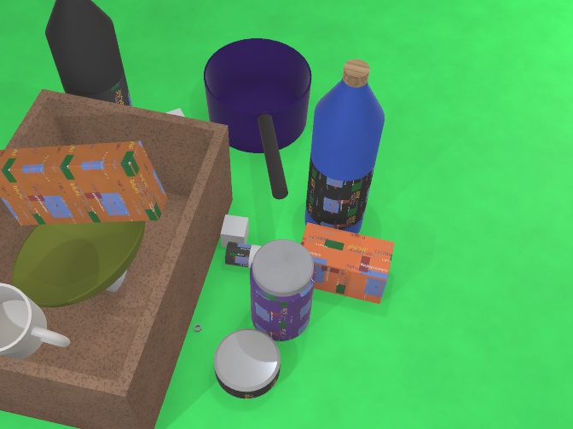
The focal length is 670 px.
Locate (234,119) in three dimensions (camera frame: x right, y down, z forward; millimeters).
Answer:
(-79, -146, 1033)

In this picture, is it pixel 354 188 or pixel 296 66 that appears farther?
pixel 296 66

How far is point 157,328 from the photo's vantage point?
2.471 feet

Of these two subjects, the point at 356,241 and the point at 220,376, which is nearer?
the point at 220,376

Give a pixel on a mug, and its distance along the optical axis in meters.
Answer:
[4,323], 0.775 meters

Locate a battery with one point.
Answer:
(240, 254)

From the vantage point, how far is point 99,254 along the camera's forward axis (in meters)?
0.875

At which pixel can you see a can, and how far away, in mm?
(247, 363), 850 mm

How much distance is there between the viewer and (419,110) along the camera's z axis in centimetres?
115.8

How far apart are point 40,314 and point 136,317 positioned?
17.7 centimetres

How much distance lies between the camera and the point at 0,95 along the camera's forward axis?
114.5 centimetres

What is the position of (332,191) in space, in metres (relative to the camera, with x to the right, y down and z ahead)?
(0.062, -0.031, 0.890)

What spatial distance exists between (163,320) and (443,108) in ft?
2.125

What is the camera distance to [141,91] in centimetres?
116.2

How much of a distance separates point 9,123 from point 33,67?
0.433 ft

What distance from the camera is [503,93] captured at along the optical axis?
1189 mm

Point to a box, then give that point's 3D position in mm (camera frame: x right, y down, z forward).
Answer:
(349, 262), at (84, 65, 895)

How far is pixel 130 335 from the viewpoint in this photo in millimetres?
902

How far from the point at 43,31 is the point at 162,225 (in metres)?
0.495

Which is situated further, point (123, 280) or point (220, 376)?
point (123, 280)

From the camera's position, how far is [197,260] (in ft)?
2.892
